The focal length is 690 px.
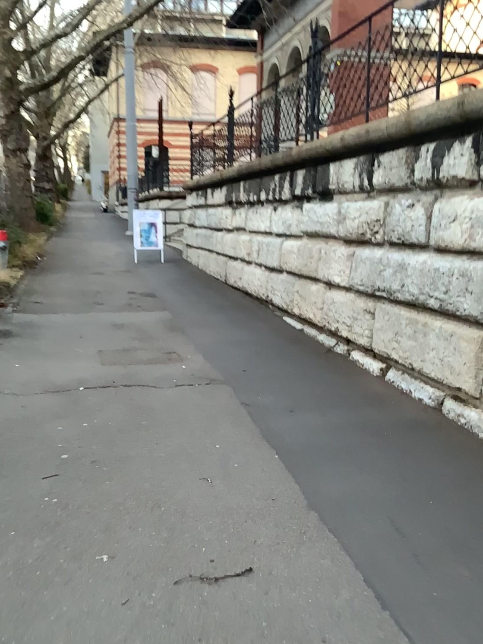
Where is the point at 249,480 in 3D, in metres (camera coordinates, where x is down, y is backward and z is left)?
(0.84, -3.63, -0.04)

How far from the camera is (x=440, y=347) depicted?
4854 millimetres

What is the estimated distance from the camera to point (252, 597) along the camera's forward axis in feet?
8.47

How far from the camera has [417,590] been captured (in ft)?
8.59

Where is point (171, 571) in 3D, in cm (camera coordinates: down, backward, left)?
(100, -275, 28)

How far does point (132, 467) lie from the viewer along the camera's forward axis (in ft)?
12.4

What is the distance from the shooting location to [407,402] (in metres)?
5.00

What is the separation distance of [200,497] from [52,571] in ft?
2.92

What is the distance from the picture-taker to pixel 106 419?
4.52 metres

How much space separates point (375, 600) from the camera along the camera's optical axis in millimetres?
2556

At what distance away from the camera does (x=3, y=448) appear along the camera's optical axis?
13.1ft

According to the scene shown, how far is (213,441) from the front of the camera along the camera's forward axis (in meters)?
4.18

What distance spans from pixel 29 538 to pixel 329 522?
1347 mm

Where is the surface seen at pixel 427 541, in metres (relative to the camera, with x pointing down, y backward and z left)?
(0.95, -2.98, -0.80)
